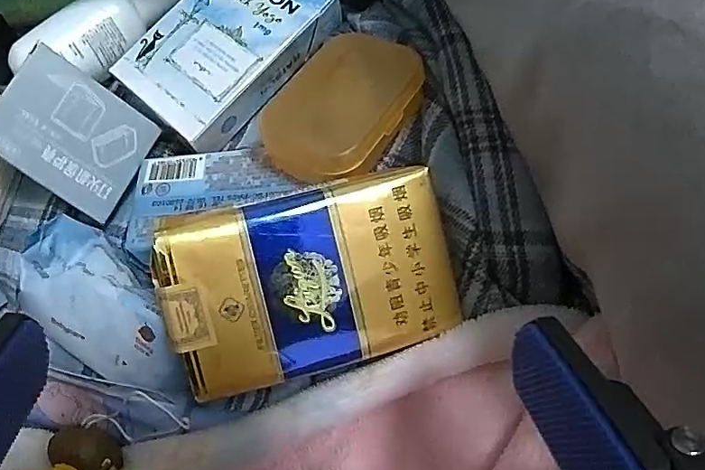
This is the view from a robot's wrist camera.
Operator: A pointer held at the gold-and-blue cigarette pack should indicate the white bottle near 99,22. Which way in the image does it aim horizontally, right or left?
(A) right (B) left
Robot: (B)
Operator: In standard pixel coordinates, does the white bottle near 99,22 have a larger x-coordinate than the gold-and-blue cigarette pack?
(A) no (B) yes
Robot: (A)
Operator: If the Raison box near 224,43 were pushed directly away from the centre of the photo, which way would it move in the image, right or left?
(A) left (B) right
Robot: (A)
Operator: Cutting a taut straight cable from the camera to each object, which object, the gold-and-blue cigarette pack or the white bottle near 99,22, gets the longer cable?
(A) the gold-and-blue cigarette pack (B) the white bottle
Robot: (B)
